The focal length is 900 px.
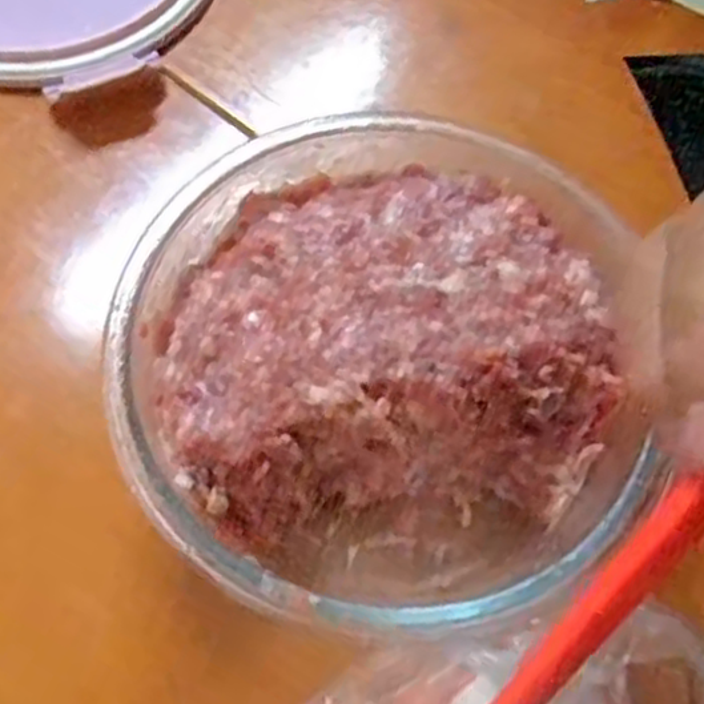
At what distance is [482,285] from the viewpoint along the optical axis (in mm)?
287

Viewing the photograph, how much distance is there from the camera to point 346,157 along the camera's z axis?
1.018ft

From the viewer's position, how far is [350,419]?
272 mm

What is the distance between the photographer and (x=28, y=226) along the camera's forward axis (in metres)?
0.34

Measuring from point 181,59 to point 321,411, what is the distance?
0.684 feet

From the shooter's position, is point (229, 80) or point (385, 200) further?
point (229, 80)

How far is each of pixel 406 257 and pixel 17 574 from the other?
16.7 cm

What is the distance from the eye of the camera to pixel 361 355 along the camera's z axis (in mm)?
273

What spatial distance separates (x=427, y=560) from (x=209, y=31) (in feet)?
0.83

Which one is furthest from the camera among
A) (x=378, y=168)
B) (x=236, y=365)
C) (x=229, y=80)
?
(x=229, y=80)

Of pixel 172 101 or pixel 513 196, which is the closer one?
pixel 513 196

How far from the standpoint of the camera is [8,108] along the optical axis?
0.38m

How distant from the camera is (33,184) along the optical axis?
35.0cm

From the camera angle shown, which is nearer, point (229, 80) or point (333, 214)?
point (333, 214)

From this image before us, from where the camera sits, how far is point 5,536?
1.005ft

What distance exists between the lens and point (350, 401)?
270mm

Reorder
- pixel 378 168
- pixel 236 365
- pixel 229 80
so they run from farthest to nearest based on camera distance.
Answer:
pixel 229 80 > pixel 378 168 > pixel 236 365

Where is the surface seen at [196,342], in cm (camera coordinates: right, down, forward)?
(-4.9, -0.3, 28.1)

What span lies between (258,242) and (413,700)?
0.15 meters

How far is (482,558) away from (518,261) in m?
0.10

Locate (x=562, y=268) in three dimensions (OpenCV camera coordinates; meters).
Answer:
(0.067, -0.028, 0.291)

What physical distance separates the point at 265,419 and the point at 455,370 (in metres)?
0.06

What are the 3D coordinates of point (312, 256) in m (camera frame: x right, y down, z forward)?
(-0.013, -0.032, 0.292)
